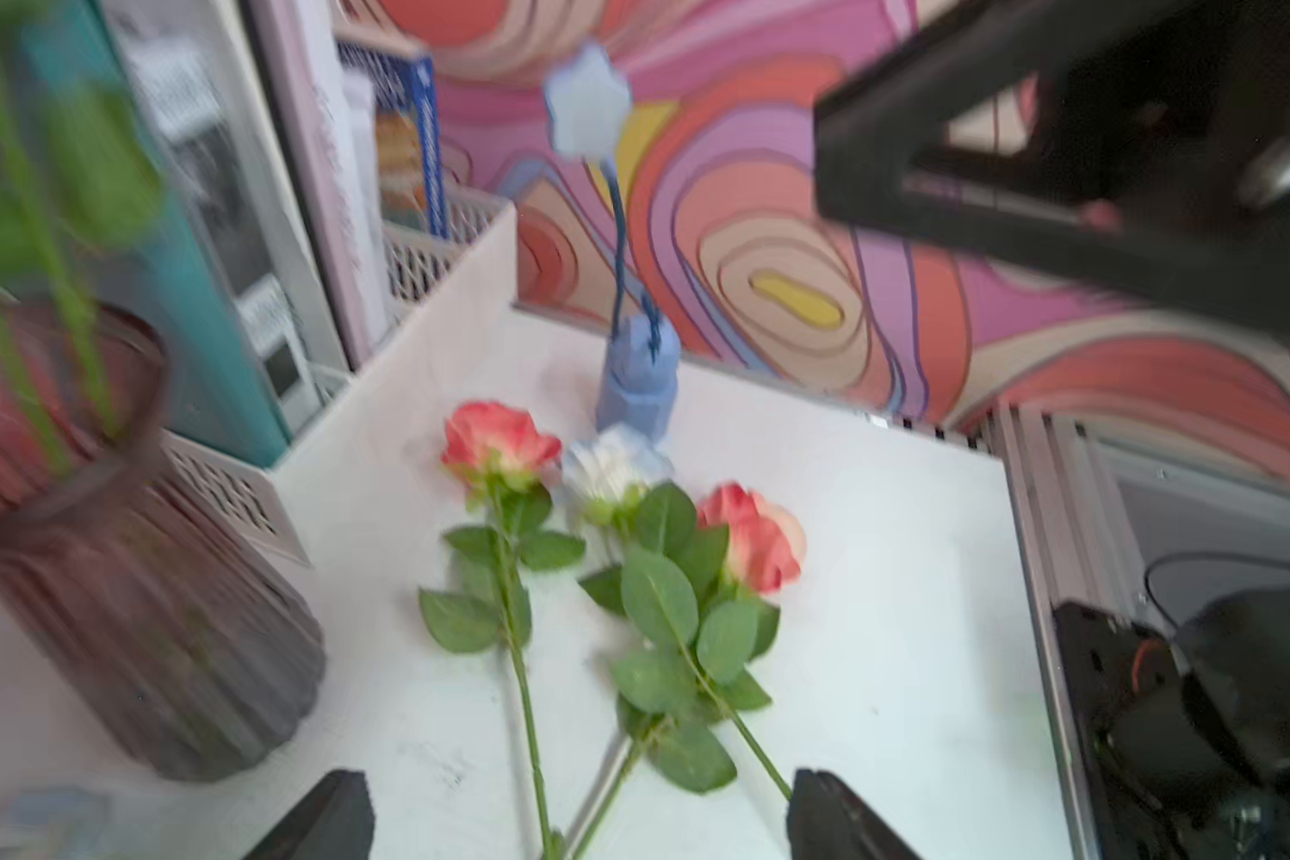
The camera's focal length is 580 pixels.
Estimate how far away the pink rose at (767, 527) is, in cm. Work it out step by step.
Physical size ~ 4.8 cm
Edge pixels: (728, 548), (793, 515)
Size in pixels = sqrt((793 - 728)**2 + (548 - 515)**2) = 73 px
Depth = focal length * physical size / size in pixels = 580 * 4.8 / 73 = 38.1 cm
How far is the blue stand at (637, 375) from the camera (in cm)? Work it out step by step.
Physical size ~ 5.6 cm
Edge pixels: (604, 369), (676, 384)
Size in pixels = sqrt((676 - 604)**2 + (384 - 369)**2) = 74 px
Depth = focal length * physical size / size in pixels = 580 * 5.6 / 74 = 43.9 cm
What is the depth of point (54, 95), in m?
0.157
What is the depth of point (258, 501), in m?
0.346
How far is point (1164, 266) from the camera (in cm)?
9.6
